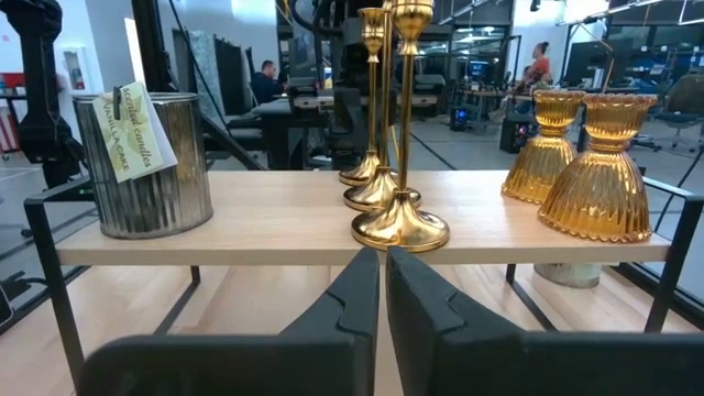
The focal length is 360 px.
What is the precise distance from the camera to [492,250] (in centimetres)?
22.8

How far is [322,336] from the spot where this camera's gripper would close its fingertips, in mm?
54

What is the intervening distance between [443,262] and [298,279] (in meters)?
0.274

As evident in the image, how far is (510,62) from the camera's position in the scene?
453.7cm

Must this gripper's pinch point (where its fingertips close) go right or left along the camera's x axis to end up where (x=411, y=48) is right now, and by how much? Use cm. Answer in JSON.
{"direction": "right", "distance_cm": 2.6}

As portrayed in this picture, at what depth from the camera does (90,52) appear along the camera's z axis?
433.5 centimetres

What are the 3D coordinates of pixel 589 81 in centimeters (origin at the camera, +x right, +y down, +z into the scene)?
(253.5, -124.0, 374.5)

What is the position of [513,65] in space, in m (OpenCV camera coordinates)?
(2.089, -1.706, 4.532)

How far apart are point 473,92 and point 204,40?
3677mm

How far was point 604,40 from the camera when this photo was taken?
3.920 m

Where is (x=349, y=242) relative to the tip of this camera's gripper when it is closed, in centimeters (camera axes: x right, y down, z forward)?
(-1.1, 1.0, 12.8)

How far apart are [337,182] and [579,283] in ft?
1.099

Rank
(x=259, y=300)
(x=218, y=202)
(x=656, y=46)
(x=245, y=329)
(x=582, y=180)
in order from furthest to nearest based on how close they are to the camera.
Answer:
(x=656, y=46) → (x=259, y=300) → (x=245, y=329) → (x=218, y=202) → (x=582, y=180)

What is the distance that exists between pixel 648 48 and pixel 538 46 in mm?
1184

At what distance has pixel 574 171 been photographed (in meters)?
0.254

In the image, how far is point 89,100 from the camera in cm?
21.7

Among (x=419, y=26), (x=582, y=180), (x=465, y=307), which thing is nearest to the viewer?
(x=465, y=307)

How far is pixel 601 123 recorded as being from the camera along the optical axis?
0.233 meters

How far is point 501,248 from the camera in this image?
22.8 centimetres

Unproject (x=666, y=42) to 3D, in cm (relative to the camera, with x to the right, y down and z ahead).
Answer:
(357.2, -176.8, 399.7)

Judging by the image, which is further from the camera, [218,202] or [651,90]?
[651,90]

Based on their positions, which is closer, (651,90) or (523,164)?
(523,164)

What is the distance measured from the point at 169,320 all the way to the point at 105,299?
0.345 ft

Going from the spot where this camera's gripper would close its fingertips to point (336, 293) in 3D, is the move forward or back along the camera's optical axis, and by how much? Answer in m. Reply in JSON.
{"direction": "back", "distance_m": 0.036}

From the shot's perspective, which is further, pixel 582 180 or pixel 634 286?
pixel 634 286

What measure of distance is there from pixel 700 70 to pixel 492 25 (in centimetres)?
267.6

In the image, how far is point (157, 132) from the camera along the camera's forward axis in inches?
8.67
